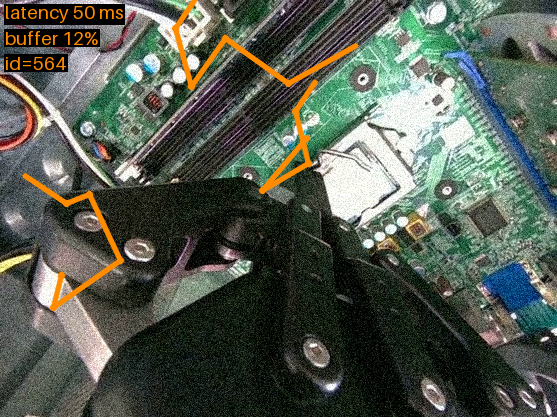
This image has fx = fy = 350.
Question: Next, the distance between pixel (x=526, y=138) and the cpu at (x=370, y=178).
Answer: Looks like 69 millimetres.

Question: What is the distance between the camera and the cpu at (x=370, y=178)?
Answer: Around 178 millimetres.

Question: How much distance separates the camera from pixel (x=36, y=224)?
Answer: Maybe 222 millimetres.

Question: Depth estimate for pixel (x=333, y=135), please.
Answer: Maybe 173 millimetres.

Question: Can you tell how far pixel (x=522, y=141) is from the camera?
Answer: 153 millimetres from the camera.

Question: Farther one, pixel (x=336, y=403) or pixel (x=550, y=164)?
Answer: Pixel (x=550, y=164) sits farther back.

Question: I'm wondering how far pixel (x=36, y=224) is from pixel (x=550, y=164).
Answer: ~283 millimetres

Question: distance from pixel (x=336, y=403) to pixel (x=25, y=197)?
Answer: Approximately 229 millimetres.

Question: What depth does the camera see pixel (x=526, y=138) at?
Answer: Approximately 145 millimetres.

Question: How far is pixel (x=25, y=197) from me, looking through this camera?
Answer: It's roughly 212 millimetres from the lens.

